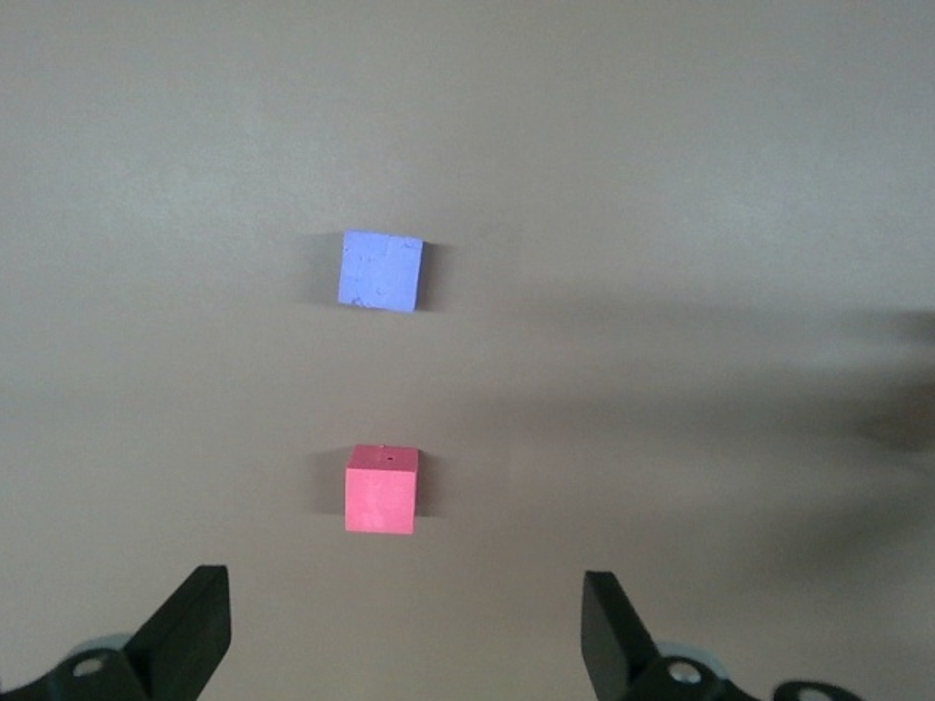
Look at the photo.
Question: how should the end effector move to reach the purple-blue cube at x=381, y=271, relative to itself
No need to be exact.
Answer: 40 millimetres left; 119 millimetres up; 324 millimetres forward

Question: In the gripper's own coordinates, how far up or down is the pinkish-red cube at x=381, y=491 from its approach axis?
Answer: 67 millimetres down

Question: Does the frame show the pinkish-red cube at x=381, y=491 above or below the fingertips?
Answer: above

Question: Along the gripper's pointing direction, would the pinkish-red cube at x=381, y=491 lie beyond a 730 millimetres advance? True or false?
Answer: false

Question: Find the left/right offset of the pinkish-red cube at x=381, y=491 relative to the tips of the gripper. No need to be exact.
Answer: 45 millimetres left

